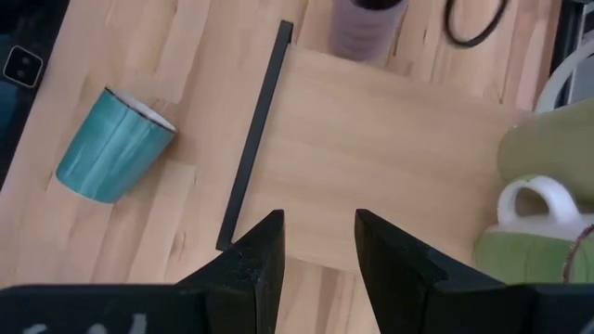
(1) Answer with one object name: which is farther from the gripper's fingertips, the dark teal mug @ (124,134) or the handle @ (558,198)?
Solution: the dark teal mug
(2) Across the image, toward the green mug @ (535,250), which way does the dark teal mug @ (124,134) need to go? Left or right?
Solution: right
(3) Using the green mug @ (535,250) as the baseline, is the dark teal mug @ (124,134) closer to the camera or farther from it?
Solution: farther
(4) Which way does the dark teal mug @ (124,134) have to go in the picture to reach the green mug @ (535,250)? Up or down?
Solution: down
